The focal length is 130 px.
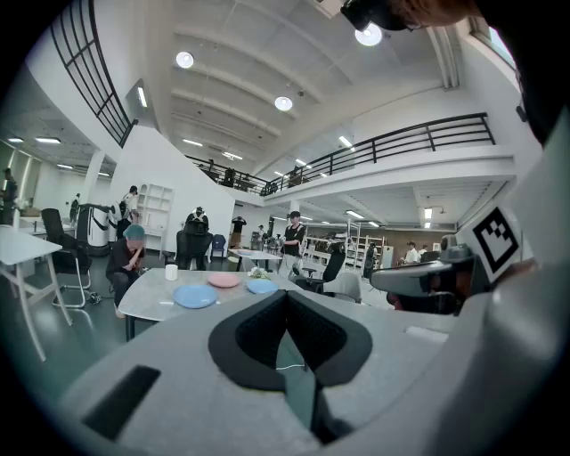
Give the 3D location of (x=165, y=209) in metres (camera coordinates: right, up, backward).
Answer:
(-3.329, 0.393, -3.001)

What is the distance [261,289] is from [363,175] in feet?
9.689

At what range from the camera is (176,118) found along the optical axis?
4.421 m

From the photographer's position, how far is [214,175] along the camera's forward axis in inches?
211.80

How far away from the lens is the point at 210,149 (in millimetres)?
6784

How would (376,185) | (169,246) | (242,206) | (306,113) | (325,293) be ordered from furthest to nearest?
(242,206)
(306,113)
(169,246)
(376,185)
(325,293)

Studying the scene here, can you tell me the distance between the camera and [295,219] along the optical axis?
2586mm

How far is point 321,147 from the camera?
5428mm

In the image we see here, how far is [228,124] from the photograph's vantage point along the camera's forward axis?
17.521 feet

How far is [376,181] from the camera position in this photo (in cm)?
237.4

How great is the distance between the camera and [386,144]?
243.0cm

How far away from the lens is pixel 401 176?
193.7cm

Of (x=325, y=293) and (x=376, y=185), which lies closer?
(x=325, y=293)

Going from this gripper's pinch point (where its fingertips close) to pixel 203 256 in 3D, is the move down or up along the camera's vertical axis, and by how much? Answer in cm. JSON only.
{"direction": "down", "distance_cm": 42.2}

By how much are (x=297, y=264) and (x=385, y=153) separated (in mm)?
3140

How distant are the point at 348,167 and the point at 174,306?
13.763 feet

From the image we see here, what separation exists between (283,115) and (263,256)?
6.240m

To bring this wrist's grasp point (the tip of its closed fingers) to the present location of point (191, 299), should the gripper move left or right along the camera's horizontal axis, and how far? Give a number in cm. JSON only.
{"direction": "left", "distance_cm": 51.7}

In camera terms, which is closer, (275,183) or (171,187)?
(171,187)

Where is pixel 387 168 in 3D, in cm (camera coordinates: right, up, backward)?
(196.9, 105.7, -209.7)

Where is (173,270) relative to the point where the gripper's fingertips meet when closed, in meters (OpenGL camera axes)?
(-0.756, -0.259, -0.612)

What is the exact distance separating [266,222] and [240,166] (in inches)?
159.64

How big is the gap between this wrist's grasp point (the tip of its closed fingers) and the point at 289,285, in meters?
1.083

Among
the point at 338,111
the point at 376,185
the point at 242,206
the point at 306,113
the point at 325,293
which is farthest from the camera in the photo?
the point at 242,206

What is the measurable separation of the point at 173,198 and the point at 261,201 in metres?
4.068

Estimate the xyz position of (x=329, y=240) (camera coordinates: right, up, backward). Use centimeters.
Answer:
(113.7, -44.0, -335.0)

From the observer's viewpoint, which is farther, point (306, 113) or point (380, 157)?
point (306, 113)
